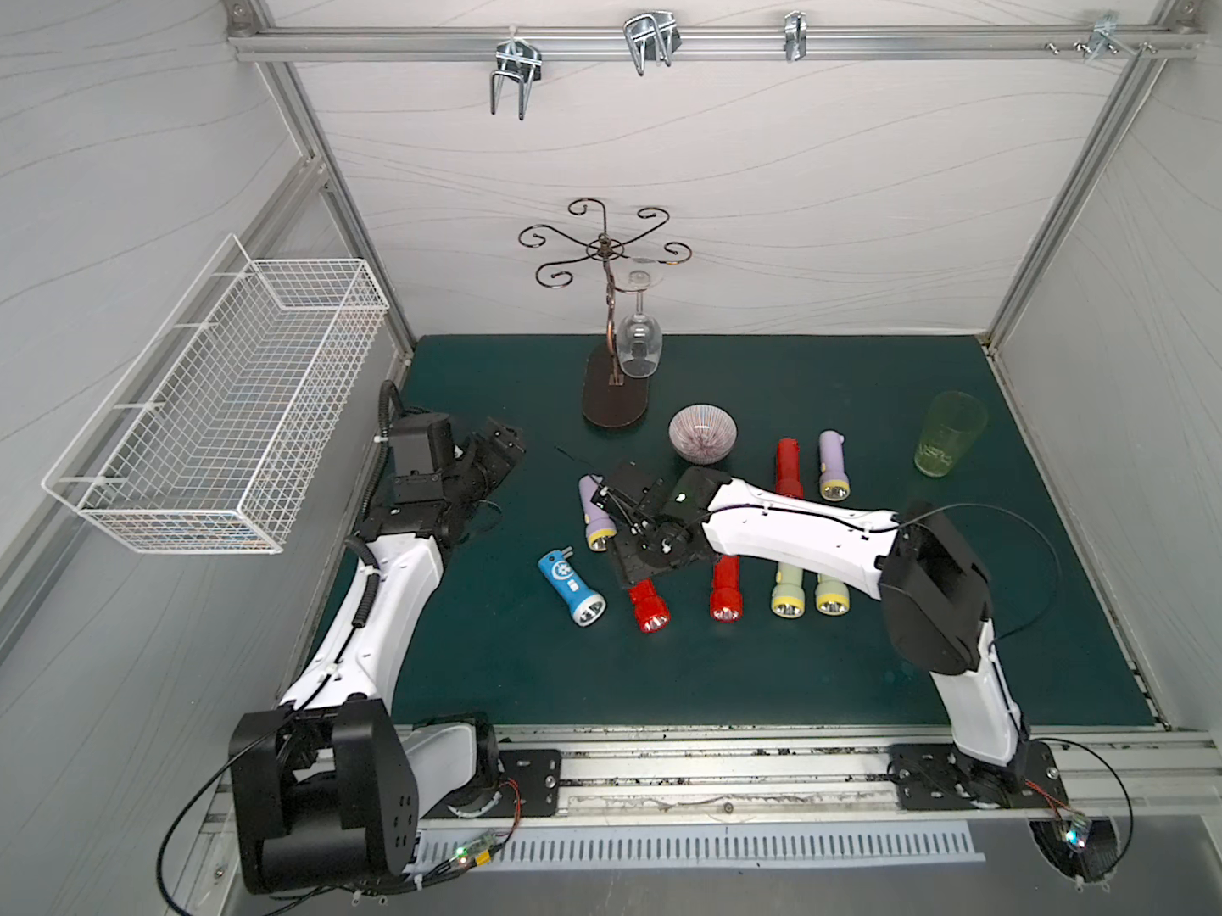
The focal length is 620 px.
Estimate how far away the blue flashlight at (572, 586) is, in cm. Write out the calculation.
True size ≈ 12.2 cm
Edges: (549, 550), (594, 622)
Size in the image = √((594 - 549)² + (622 - 550)²) = 85 px
Distance = focal length · true size / size in the image = 620 · 12.2 / 85 = 89.0 cm
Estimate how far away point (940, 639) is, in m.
0.495
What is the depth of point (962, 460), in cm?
102.9
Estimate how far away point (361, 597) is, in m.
0.506
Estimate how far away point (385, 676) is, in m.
0.462
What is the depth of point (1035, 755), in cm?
77.4
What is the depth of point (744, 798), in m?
0.744
